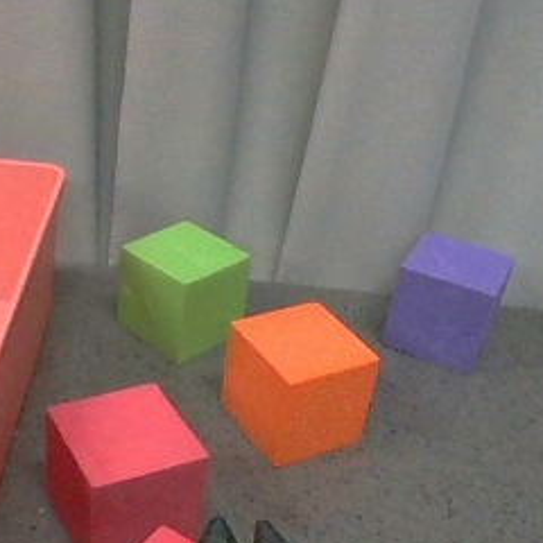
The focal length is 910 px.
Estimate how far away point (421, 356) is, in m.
0.60
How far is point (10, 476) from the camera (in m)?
0.49
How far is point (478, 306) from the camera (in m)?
0.56
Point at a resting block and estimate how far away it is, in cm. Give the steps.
Pixel: (182, 279)
Edges: (148, 343), (208, 234)
Size in pixels = √((208 - 148)² + (343 - 234)²) = 124 px
Real size ≈ 8.1 cm
Distance from the camera = focal length × real size / size in pixels = 910 × 8.1 / 124 = 59.4 cm
